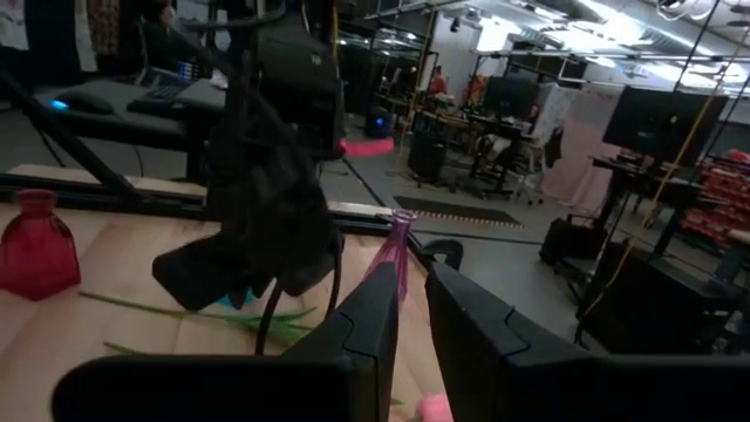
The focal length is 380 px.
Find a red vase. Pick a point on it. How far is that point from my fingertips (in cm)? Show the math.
Where the fingertips would meet: at (415, 277), depth ≈ 10.9 cm
Red vase: at (40, 270), depth ≈ 39.9 cm
Ahead = object depth − fingertip depth = 39.9 − 10.9 = 29.0 cm
Right of the fingertips ≈ -37.1 cm
Down from the fingertips ≈ 4.3 cm
Straight-line distance = √(ahead² + right² + down²) = √(29.0² + (-37.1)² + 4.3²) = 47.3 cm
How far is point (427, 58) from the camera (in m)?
5.391
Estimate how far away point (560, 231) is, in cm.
304.7
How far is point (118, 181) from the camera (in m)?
0.602
